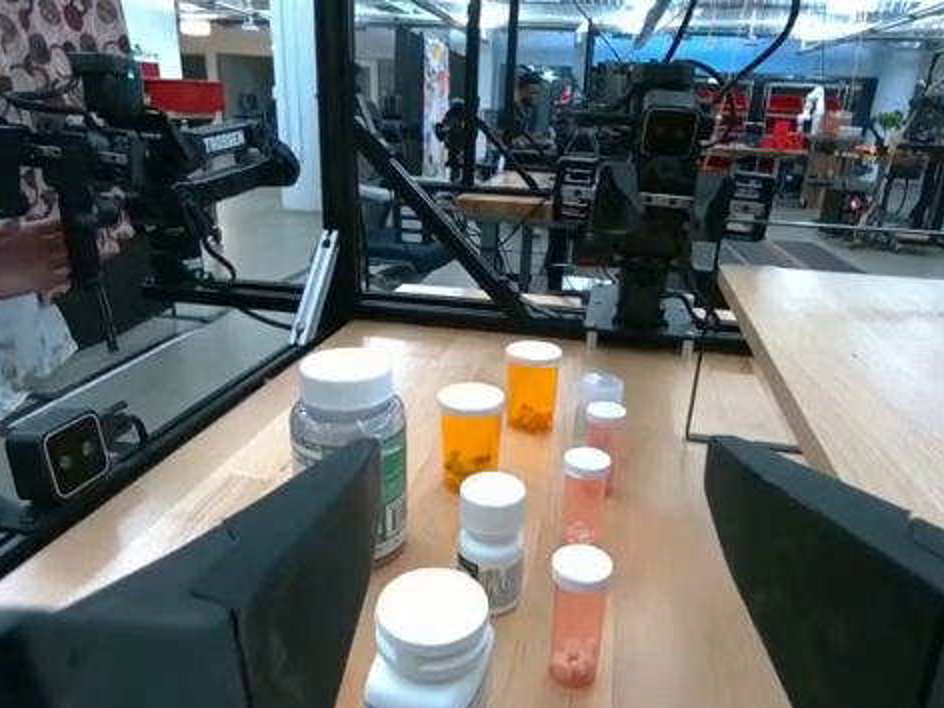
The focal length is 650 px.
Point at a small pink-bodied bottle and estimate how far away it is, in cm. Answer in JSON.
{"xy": [581, 561], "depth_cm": 27.7}
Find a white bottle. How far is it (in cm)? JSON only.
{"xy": [429, 673], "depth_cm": 20.7}
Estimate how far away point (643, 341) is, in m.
0.73
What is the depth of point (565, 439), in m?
0.52
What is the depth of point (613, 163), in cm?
54.5
